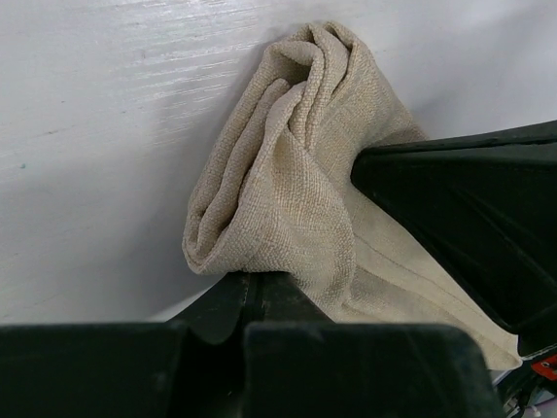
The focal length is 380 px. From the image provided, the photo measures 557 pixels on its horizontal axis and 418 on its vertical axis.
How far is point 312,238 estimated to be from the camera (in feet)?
0.371

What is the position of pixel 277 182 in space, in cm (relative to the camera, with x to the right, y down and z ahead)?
(0.0, -0.8, 10.9)

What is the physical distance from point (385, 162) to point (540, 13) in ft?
0.440

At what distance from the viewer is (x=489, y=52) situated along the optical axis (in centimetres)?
17.9

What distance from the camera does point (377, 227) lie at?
161mm

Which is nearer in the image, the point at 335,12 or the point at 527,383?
the point at 335,12

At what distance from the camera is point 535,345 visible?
0.394ft

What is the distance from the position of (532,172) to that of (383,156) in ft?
0.148

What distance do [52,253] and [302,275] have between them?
0.240 feet

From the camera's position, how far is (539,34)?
0.637ft

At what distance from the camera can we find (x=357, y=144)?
136mm

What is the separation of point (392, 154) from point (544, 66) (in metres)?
0.144

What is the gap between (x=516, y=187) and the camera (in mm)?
114

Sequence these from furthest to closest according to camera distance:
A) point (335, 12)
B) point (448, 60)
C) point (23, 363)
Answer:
1. point (448, 60)
2. point (335, 12)
3. point (23, 363)

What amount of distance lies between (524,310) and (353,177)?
2.83 inches

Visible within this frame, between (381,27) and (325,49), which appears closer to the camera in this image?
(325,49)

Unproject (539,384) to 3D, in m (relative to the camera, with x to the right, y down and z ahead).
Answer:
(0.312, 0.210, 0.450)

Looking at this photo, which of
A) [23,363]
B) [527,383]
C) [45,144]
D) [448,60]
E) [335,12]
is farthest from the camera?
[527,383]

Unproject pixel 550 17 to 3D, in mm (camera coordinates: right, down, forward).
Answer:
(139, -98, 194)

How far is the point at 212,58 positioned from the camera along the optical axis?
11.2 centimetres

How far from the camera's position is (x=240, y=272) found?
0.111 m

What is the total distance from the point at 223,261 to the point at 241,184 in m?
0.023

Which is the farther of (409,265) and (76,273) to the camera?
(409,265)
